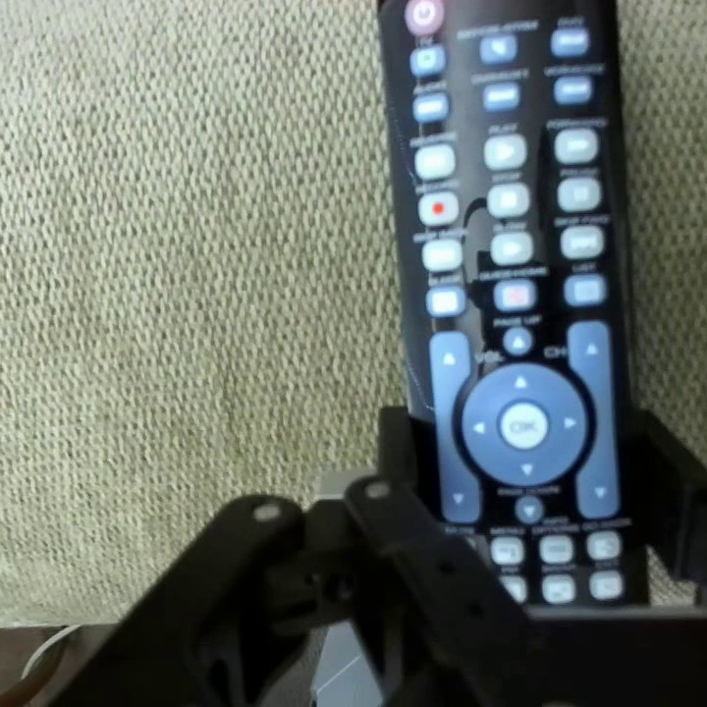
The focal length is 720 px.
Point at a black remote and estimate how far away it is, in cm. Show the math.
Location: (500, 65)
Endpoints: (402, 307), (627, 295)
Size in the image = √((627 - 402)² + (307 - 295)²) = 225 px
Physical size ≈ 4.8 cm
Distance from the camera = focal length · physical size / size in the image = 720 · 4.8 / 225 = 15.4 cm
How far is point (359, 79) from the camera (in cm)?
18.9
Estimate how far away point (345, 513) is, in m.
0.125
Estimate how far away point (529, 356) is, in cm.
15.2
